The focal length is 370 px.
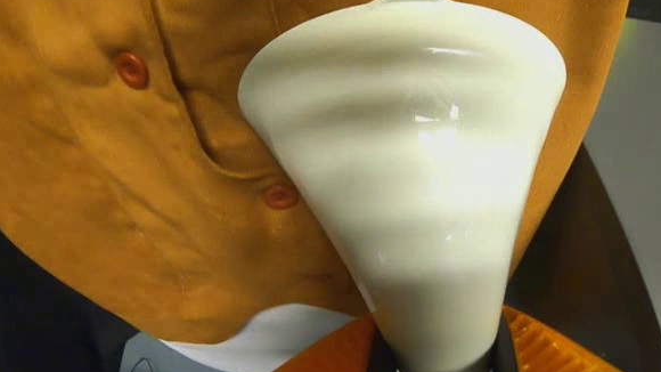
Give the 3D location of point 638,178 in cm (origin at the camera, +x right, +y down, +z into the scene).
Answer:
(13.6, -0.1, 12.6)

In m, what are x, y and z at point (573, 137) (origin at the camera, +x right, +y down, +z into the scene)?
(0.092, -0.021, 0.120)

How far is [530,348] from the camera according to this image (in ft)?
0.307

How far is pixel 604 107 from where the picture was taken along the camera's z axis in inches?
5.91

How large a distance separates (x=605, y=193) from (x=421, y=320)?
0.334 feet

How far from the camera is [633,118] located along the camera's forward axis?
0.144 m

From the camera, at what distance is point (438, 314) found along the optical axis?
10.0 cm

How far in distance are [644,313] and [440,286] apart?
91 millimetres

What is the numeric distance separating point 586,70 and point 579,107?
0.017m

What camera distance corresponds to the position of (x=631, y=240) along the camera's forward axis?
0.112m

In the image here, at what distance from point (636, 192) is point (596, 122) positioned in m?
0.047

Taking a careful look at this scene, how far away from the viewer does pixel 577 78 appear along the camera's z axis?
0.102 metres

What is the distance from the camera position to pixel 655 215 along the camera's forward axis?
0.115 metres

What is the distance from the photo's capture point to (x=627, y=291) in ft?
0.365
